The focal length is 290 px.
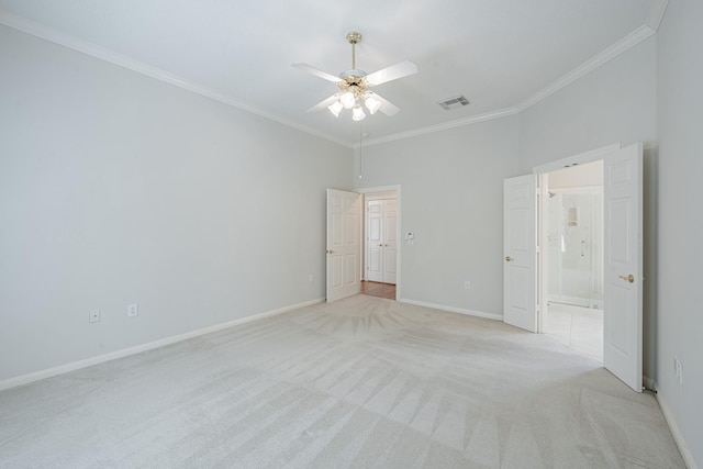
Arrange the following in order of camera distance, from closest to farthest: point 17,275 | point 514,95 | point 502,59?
1. point 17,275
2. point 502,59
3. point 514,95

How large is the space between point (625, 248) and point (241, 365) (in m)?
3.73

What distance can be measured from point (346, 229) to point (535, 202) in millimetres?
3231

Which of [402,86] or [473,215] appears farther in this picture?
[473,215]

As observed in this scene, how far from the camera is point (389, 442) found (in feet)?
6.12

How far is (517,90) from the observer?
3.71 metres

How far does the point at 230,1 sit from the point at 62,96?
186 cm

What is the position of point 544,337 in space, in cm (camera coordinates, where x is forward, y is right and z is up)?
(369, 242, -130)

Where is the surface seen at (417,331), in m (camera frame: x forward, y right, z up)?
(3.91, 0.88, -1.29)

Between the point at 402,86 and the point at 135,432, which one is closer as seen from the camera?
the point at 135,432

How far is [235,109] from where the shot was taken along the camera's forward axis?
13.3 feet

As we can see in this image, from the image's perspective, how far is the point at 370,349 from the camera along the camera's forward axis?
3.29m

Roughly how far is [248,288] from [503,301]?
3.74 m

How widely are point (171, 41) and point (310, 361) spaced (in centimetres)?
335

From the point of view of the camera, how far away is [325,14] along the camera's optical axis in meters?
2.38

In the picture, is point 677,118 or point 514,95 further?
point 514,95

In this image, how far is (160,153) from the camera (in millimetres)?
3336

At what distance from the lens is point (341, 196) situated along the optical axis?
567 centimetres

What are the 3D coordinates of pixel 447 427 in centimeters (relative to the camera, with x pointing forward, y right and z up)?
(199, 65, -131)

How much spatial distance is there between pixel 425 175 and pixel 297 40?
3.15 meters

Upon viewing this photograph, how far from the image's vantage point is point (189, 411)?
7.14 ft

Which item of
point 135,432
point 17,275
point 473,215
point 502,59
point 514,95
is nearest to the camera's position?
point 135,432

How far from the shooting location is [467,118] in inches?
181
